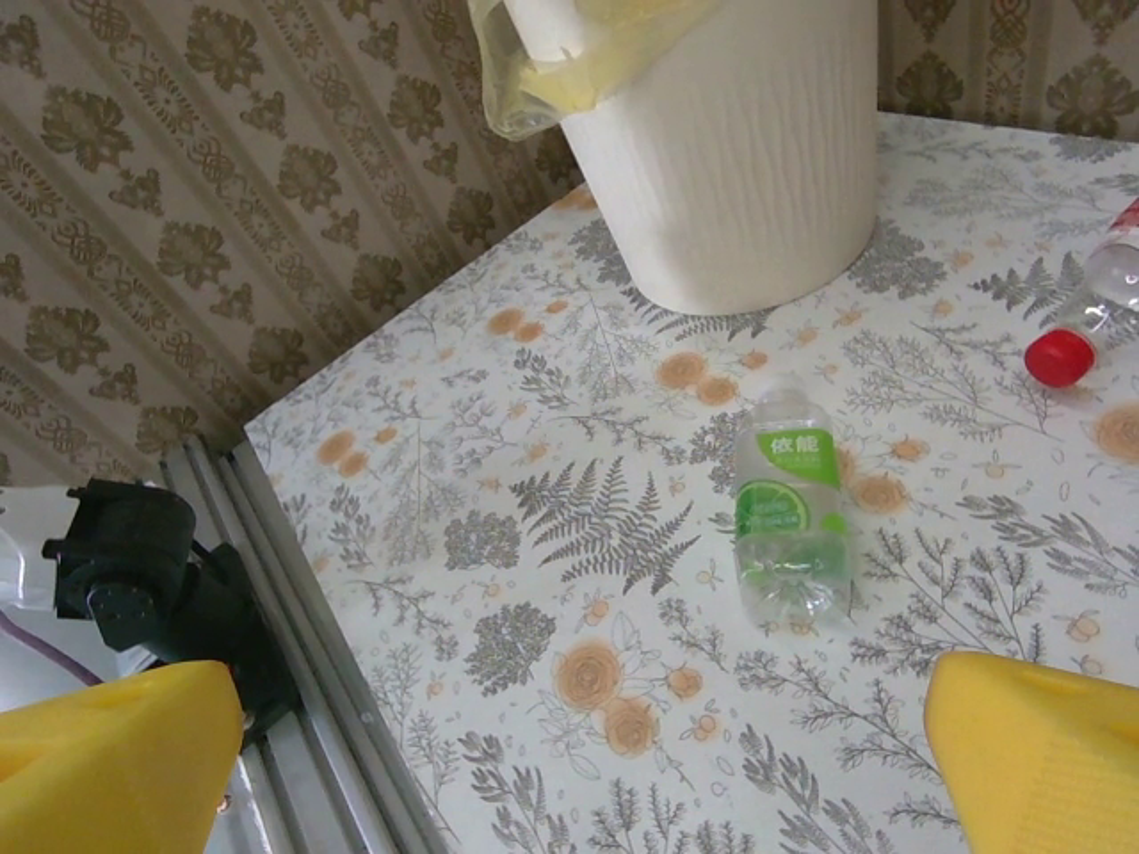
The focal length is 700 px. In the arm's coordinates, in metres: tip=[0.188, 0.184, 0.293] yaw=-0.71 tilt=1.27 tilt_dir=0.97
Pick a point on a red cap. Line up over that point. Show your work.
Red cap: at (1061, 354)
Going straight down, the gripper lands: below the picture
Error right in the picture ≈ 0.212 m
Error up in the picture ≈ 0.266 m
Picture right, in the arm's axes = (cos(yaw), sin(yaw)) = (cos(-0.71), sin(-0.71)) = (0.758, -0.652)
Picture up, in the arm's axes = (-sin(yaw), cos(yaw)) = (0.652, 0.758)
Move = error right × picture right + error up × picture up = 0.212 × (0.758, -0.652) + 0.266 × (0.652, 0.758) = (0.334, 0.063) m
New position = tip + move = (0.188, 0.184) + (0.334, 0.063) = (0.522, 0.247) m
Length of the move = √(0.334² + 0.063²) = 0.340 m
Lined up before moving (within 0.02 m)? 0.340 ≥ 0.02, so no
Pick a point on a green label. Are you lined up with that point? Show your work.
Green label: at (805, 454)
Going straight down, the gripper lands: below the picture
Error right in the picture ≈ 0.059 m
Error up in the picture ≈ 0.226 m
Picture right, in the arm's axes = (cos(yaw), sin(yaw)) = (cos(-0.71), sin(-0.71)) = (0.758, -0.652)
Picture up, in the arm's axes = (-sin(yaw), cos(yaw)) = (0.652, 0.758)
Move = error right × picture right + error up × picture up = 0.059 × (0.758, -0.652) + 0.226 × (0.652, 0.758) = (0.192, 0.133) m
New position = tip + move = (0.188, 0.184) + (0.192, 0.133) = (0.380, 0.317) m
Length of the move = √(0.192² + 0.133²) = 0.234 m
Lined up (within 0.02 m)? 0.234 ≥ 0.02, so no
